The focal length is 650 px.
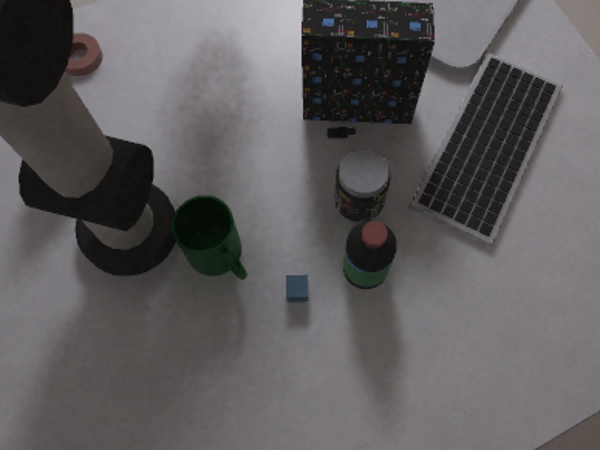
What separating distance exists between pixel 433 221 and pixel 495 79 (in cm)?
25.8

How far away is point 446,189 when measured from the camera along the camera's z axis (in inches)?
36.56

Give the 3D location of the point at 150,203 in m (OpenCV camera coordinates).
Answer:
(-0.202, -0.031, 0.907)

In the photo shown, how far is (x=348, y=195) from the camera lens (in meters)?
0.85

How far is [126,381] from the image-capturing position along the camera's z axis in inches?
33.92

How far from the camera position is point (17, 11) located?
1.490ft

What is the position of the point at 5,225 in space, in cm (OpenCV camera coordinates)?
(-40.6, -0.2, 93.8)

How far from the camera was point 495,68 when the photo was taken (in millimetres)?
997

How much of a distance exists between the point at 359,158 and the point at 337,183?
0.143 ft

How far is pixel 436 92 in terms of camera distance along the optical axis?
1.00 metres

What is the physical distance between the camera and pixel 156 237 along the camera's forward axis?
89.0cm

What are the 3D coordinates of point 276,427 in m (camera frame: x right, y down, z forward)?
(-0.029, 0.254, 0.837)

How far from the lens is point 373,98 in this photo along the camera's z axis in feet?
3.01

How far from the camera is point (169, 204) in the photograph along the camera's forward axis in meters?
0.91
